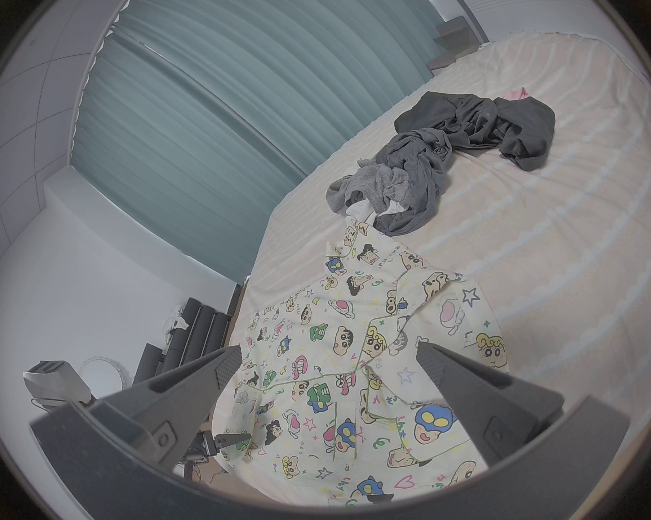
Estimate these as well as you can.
1. Measure point (280, 131) to point (158, 214), straight line. In inches, please.
61.0
2. Measure point (172, 303) to point (394, 286), straight line. In inches, please.
90.9
3. Measure point (231, 102) to point (474, 184), straight line. In inches, please.
60.2
4. Can you tell if point (158, 214) is more than 30 in away from the camera?
Yes.
5. Between point (243, 265) and point (231, 102), which is further from where the shot was taken?
point (243, 265)
6. Which is the more distant of point (280, 131) and point (394, 286)?
point (280, 131)
7. So how far away from us is point (474, 184) in this picture? In inches, please.
11.0
8. does point (172, 303) exceed 37 in in distance from the camera
Yes.
